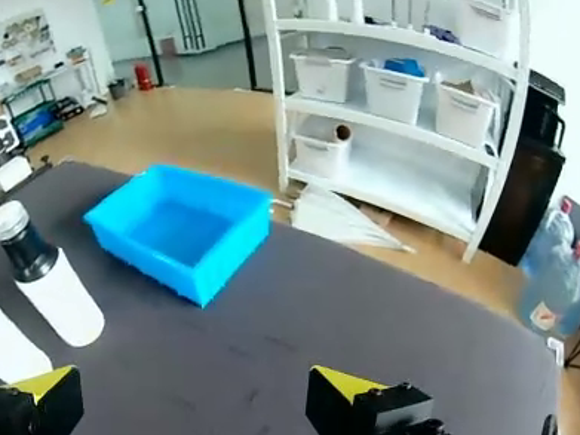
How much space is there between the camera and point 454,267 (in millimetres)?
1402

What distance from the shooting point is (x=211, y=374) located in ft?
0.975

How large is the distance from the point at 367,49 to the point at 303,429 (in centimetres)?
182.6

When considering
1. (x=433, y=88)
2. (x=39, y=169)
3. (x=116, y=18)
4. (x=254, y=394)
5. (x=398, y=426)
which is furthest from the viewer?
(x=116, y=18)

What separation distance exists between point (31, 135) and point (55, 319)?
3976mm

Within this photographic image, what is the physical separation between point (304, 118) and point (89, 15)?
4.297m

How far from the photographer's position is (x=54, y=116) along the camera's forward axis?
3104mm

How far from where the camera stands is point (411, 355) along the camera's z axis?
327 millimetres

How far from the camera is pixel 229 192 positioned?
45.8 centimetres

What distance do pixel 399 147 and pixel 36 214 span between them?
1.837 metres

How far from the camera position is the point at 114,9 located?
11.054 ft

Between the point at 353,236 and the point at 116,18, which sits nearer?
the point at 353,236

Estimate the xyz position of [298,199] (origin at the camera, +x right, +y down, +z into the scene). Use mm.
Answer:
(48, -93, 1655)

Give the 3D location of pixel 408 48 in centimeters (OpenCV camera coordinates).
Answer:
(70.0, -92.1, 145.3)

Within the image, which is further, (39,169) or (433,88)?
(39,169)

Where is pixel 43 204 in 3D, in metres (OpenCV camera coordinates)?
(-0.542, -0.050, 0.547)

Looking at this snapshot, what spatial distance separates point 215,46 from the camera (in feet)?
11.069

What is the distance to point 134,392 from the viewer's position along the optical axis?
26.7cm

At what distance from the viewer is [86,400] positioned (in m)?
0.247

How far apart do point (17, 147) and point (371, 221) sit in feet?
12.192

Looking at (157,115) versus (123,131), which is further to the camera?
(157,115)

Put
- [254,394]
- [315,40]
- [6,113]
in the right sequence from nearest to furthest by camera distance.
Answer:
[254,394] < [315,40] < [6,113]

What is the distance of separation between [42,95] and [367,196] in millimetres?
4146
